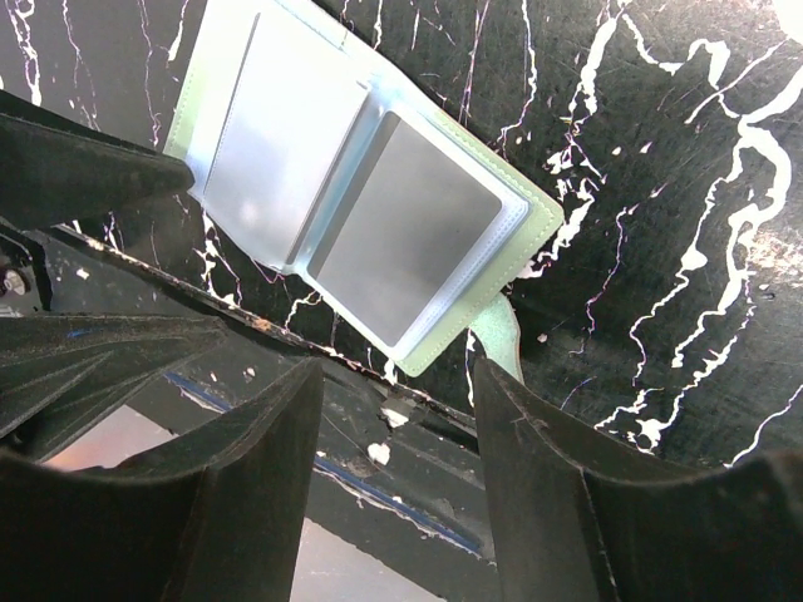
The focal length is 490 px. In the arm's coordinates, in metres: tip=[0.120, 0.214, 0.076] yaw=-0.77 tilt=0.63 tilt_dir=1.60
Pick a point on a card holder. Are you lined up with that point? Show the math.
Card holder: at (349, 187)
Going straight down, the gripper lands at: (466, 300)
Error right in the image ≈ -0.050 m
Error up in the image ≈ 0.040 m
Image right, in the arm's axes = (cos(yaw), sin(yaw)) = (cos(-0.77), sin(-0.77)) = (0.718, -0.696)
Image up, in the arm's axes = (-sin(yaw), cos(yaw)) = (0.696, 0.718)
Move = error right × image right + error up × image up = -0.050 × (0.718, -0.696) + 0.040 × (0.696, 0.718) = (-0.008, 0.064) m
Target = tip + move = (0.120, 0.214) + (-0.008, 0.064) = (0.112, 0.278) m
Distance to move = √((-0.008)² + 0.064²) = 0.064 m
Lined up (within 0.02 m)? 0.064 ≥ 0.02, so no
